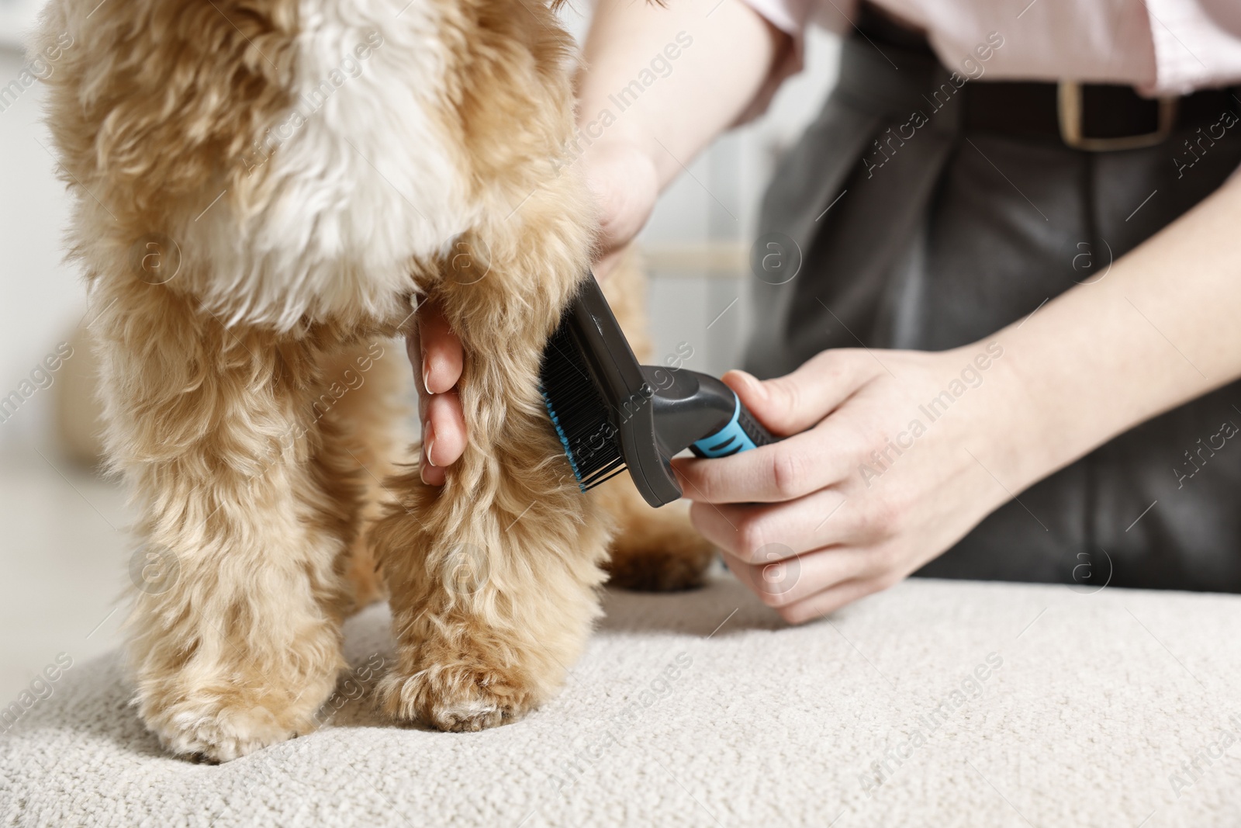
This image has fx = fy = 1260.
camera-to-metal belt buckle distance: 55.8 cm.
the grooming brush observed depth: 36.7 cm.
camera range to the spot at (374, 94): 30.5 cm.
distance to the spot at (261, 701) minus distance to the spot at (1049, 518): -21.7 cm.
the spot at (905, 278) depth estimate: 59.6 cm.
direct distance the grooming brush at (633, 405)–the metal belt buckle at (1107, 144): 30.9 cm.
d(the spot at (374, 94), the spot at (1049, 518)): 40.1 cm.
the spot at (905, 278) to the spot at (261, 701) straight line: 36.3 cm.
